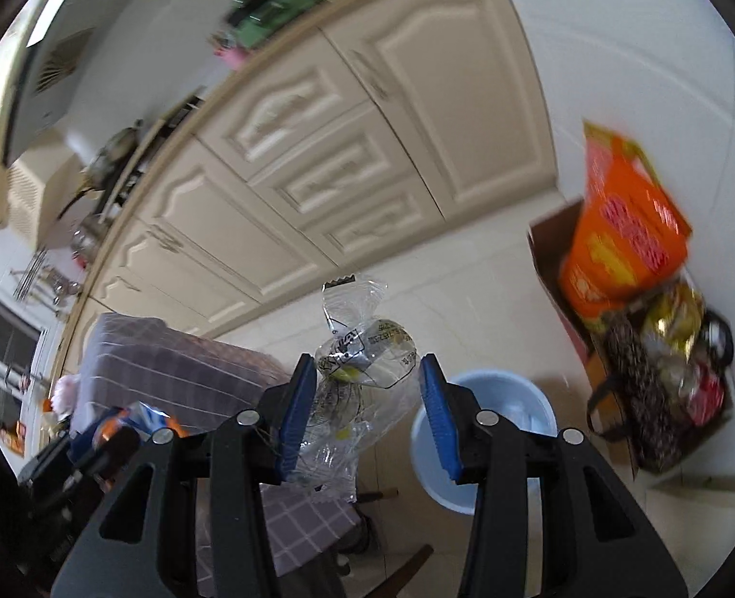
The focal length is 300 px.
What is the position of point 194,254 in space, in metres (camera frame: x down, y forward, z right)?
(-0.155, 0.937, -0.626)

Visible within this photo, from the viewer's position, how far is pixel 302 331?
1131 mm

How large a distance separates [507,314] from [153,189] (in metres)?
1.106

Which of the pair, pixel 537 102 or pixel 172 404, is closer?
pixel 172 404

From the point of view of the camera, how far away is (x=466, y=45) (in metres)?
0.447

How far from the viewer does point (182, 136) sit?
57.2 centimetres

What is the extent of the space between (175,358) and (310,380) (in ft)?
1.086

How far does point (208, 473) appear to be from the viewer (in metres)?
0.067

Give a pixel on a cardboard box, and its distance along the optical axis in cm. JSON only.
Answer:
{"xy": [550, 252], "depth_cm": 65.5}

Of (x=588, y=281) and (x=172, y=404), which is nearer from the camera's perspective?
(x=172, y=404)

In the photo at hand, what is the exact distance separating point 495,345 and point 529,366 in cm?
11.3

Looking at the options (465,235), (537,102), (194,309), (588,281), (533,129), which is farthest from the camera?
(194,309)

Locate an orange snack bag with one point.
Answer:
(622, 232)

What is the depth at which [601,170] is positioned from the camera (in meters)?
0.378

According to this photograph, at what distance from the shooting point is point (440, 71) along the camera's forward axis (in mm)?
509

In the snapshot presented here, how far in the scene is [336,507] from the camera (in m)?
0.308

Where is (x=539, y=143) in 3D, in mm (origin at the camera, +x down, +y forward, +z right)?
(-438, 657, 493)

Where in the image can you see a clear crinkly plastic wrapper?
[357,357]

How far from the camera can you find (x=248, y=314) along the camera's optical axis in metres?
1.283

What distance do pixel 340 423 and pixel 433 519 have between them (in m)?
0.708
